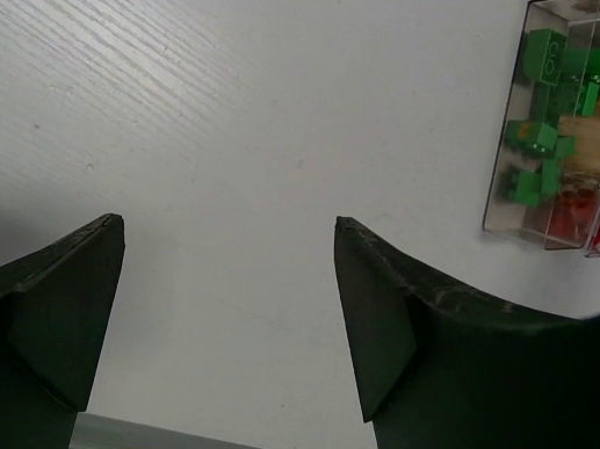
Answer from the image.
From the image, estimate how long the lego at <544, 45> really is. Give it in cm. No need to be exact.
5 cm.
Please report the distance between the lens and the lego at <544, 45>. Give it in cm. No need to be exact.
41 cm.
